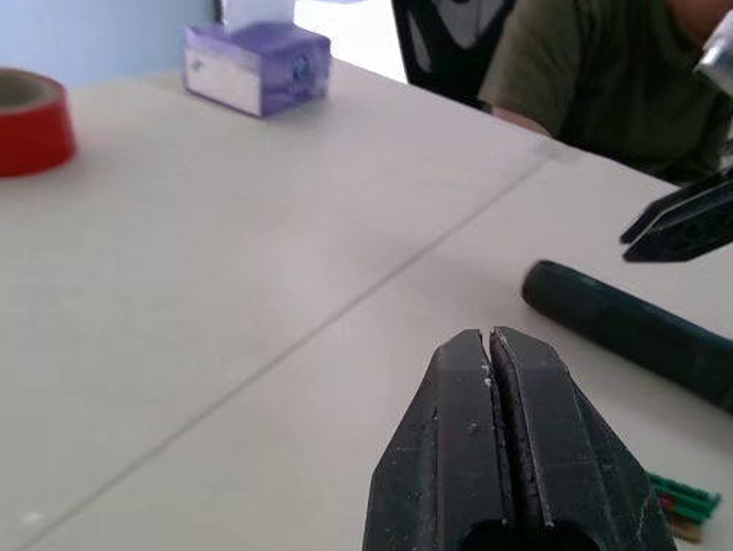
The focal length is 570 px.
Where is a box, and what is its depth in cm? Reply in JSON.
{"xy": [260, 70], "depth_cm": 55.0}
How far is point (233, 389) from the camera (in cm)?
28.6
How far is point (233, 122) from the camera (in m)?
0.559
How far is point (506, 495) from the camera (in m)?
0.061
